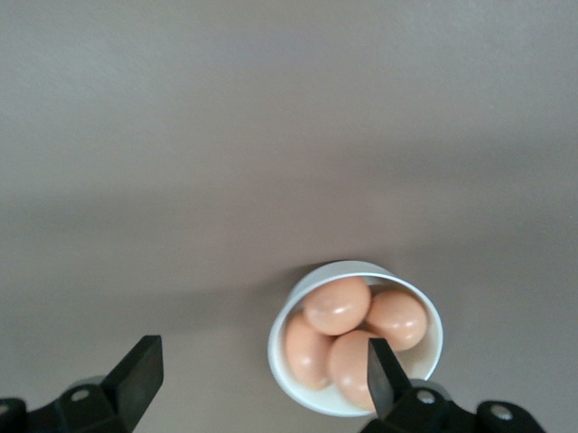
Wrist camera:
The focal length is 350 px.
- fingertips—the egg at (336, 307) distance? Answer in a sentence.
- The distance separating the egg at (336, 307) from the fingertips is 0.083 meters.
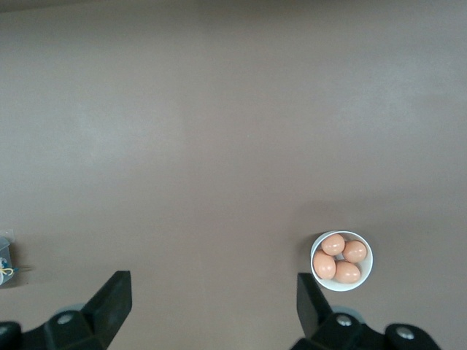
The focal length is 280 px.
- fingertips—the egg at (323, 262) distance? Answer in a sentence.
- The distance separating the egg at (323, 262) from the fingertips is 0.422 meters.
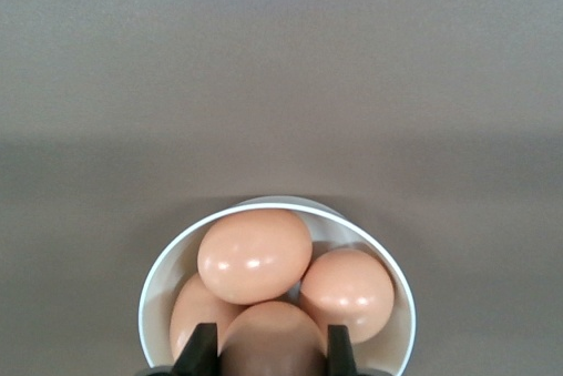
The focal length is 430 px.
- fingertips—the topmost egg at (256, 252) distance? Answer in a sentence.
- The distance separating the topmost egg at (256, 252) from the fingertips is 0.039 meters.
